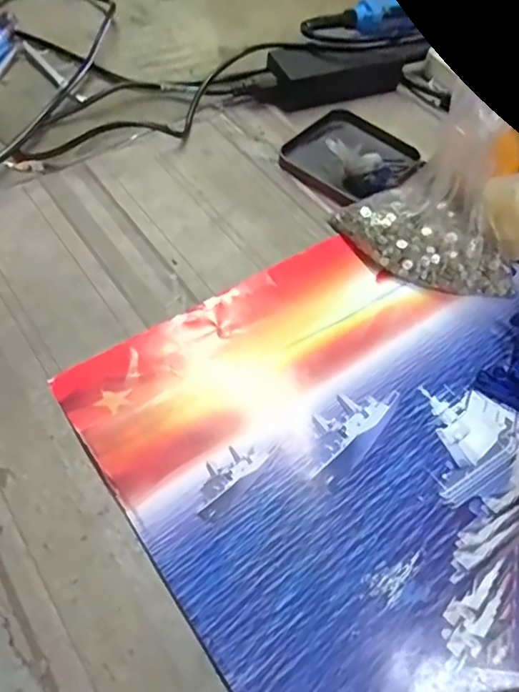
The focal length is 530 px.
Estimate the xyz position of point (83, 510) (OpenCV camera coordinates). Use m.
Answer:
(-0.097, 0.090, 0.291)

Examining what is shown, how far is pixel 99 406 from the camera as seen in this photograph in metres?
0.328

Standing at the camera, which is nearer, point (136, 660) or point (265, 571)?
point (136, 660)

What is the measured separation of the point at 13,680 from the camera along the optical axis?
0.801ft

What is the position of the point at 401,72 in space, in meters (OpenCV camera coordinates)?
(0.148, -0.286, 0.555)

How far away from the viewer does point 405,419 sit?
13.34 inches

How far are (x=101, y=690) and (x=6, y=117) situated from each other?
1.644 ft

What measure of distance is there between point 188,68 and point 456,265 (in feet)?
1.206

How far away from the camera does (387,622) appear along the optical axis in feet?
0.881

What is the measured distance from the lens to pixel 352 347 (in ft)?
1.199

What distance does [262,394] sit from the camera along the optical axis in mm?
340

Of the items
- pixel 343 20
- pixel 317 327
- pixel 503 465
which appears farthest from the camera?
pixel 343 20

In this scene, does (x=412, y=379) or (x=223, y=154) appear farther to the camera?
(x=223, y=154)

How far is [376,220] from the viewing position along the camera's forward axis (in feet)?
1.359

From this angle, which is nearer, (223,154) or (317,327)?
(317,327)

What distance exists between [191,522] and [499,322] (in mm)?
262

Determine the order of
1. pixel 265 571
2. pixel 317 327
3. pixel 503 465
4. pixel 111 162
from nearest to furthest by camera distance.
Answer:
1. pixel 265 571
2. pixel 503 465
3. pixel 317 327
4. pixel 111 162

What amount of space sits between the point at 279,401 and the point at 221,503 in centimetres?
7.5

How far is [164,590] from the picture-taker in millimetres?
269

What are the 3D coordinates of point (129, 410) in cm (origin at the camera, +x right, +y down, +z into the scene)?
(-8.0, 4.0, 32.6)

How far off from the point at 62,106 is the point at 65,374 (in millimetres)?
306

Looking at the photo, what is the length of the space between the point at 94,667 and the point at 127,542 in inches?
2.26

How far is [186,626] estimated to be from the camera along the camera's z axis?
260 millimetres
